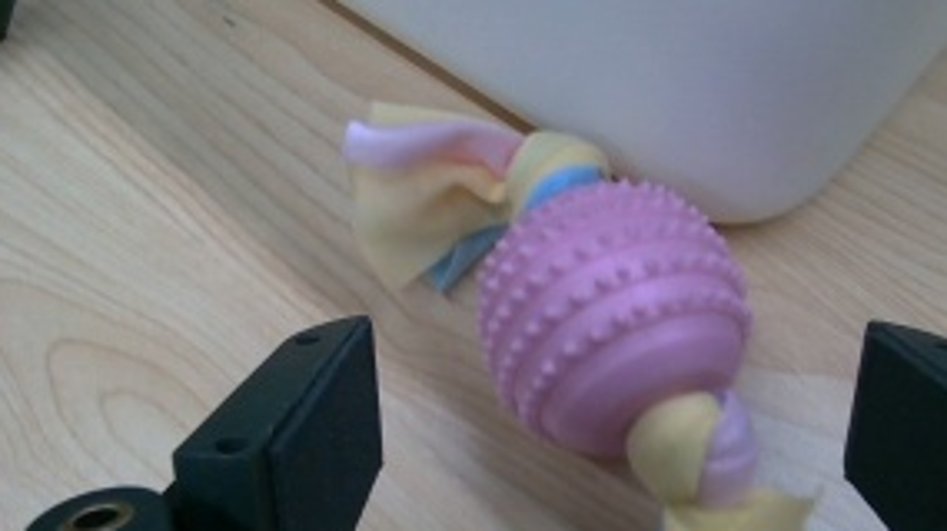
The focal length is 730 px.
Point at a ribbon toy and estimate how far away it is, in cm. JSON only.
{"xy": [616, 313], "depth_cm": 12.6}
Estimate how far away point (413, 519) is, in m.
0.163
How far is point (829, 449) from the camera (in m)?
0.173
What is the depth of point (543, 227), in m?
0.137
